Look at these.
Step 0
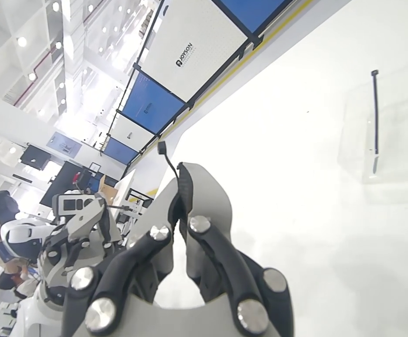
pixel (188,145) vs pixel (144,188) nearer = Pixel (188,145).
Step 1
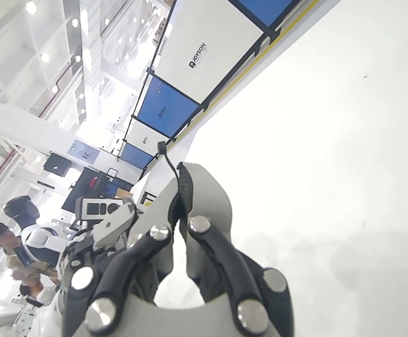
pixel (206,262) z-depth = 3.2 inches.
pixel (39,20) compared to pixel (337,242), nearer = Pixel (337,242).
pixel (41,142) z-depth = 135.0 inches.
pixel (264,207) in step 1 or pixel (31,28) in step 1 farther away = Pixel (31,28) in step 1.
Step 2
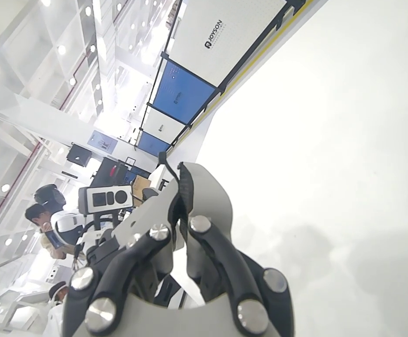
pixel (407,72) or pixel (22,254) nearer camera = Pixel (407,72).
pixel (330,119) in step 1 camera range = 10.1 inches.
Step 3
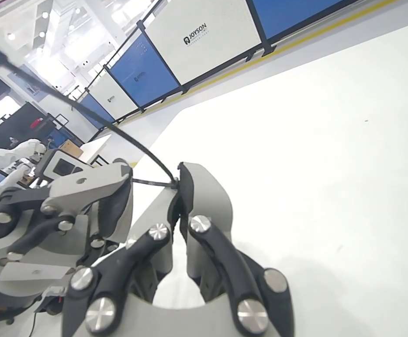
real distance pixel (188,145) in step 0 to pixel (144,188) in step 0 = 115.5 inches.
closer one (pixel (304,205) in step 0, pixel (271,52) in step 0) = Pixel (304,205) in step 0.
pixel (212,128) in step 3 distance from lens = 19.6 inches.
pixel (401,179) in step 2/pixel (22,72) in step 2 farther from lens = Pixel (22,72) in step 2.
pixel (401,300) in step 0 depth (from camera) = 5.8 inches.
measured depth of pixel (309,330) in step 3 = 6.4 inches.
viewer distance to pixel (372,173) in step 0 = 8.2 inches.
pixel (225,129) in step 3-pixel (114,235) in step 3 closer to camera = Pixel (114,235) in step 3.
